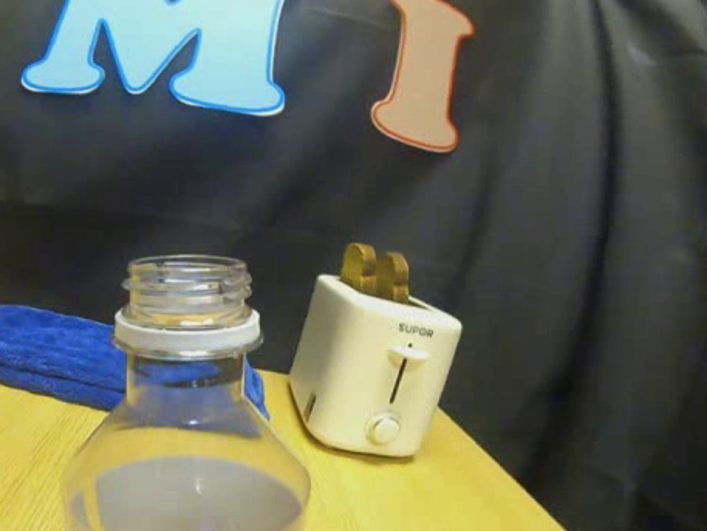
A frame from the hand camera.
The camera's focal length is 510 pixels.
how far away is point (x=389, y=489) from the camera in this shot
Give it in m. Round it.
0.38 m.

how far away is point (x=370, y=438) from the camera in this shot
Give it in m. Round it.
0.42 m.

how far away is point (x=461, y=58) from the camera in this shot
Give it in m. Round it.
0.68 m.

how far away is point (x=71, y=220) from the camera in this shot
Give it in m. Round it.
0.53 m.

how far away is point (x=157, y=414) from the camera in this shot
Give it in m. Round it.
0.09 m.

